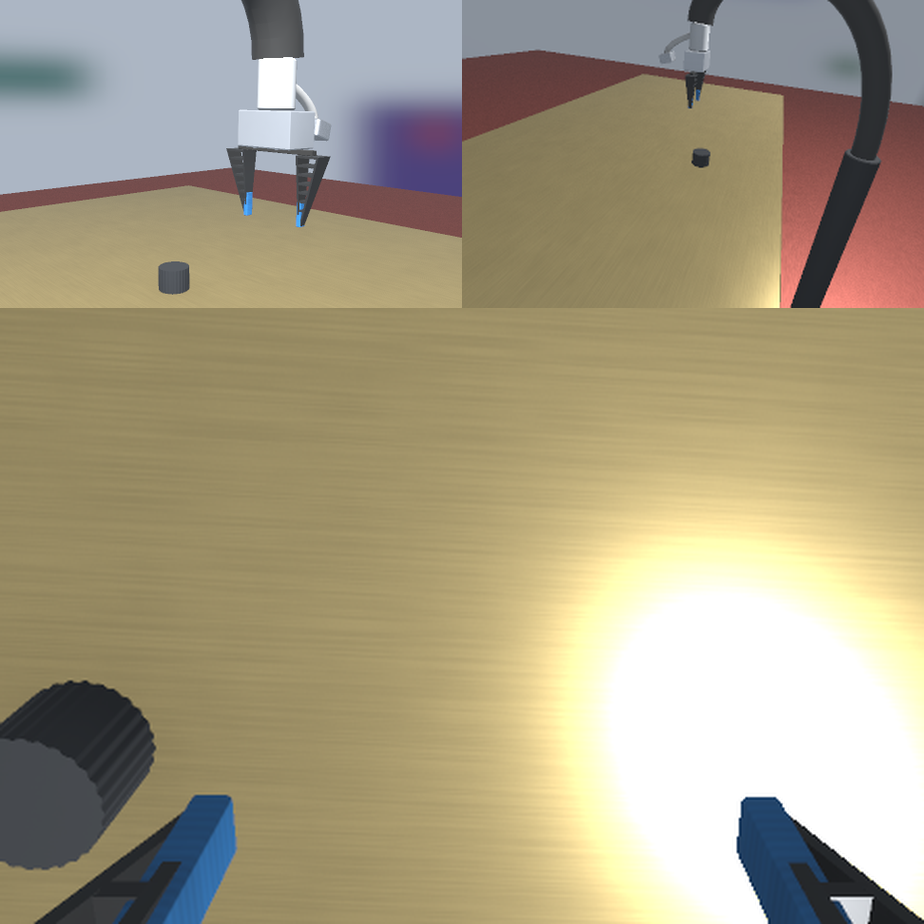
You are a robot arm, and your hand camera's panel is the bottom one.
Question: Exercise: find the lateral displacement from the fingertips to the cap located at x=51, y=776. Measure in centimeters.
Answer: 11.8 centimeters to the left

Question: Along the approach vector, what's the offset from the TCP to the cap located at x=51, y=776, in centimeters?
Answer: 7.7 centimeters

